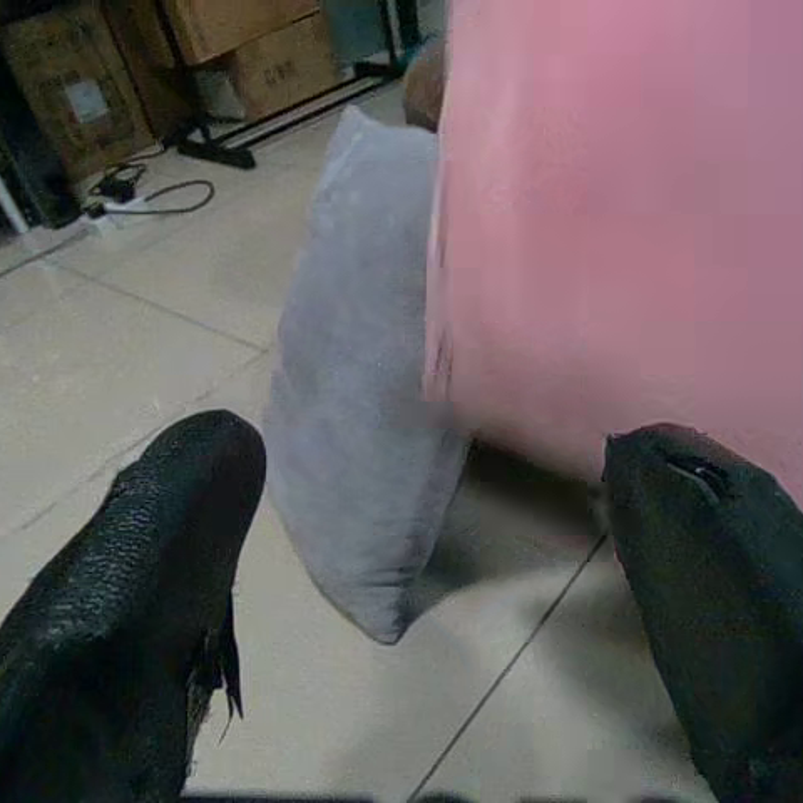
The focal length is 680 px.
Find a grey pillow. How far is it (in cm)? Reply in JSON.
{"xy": [355, 377], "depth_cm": 51.4}
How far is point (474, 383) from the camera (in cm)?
34.2
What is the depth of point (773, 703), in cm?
6.3
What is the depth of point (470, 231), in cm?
31.6
